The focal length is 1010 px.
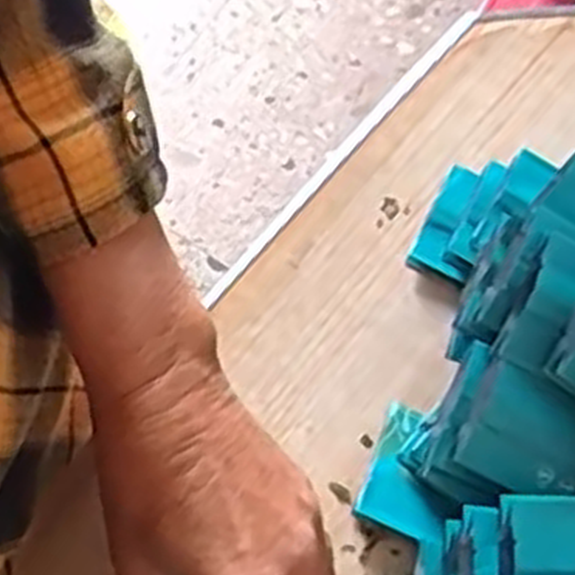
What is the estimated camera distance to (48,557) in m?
0.428

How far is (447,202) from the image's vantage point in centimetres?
49.8

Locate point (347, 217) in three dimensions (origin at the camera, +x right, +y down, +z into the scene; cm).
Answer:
(2.8, -3.3, 50.1)

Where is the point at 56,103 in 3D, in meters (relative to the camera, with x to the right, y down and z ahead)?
(-0.075, -0.060, 0.323)

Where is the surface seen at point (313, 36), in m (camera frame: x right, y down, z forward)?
(0.031, -0.335, 1.390)

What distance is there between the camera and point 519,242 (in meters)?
0.432

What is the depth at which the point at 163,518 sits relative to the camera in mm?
331

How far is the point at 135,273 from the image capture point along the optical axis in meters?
0.336

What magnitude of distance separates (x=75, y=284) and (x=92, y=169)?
0.038 metres

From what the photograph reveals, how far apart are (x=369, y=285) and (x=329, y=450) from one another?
0.081 metres

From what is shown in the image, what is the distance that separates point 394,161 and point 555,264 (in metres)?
0.120

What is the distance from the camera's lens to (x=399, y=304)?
0.484m

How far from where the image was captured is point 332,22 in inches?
55.13

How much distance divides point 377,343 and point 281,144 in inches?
35.59

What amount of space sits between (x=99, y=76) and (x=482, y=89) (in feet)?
0.839

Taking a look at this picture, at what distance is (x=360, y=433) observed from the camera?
1.516 feet

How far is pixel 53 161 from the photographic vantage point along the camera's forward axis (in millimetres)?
321
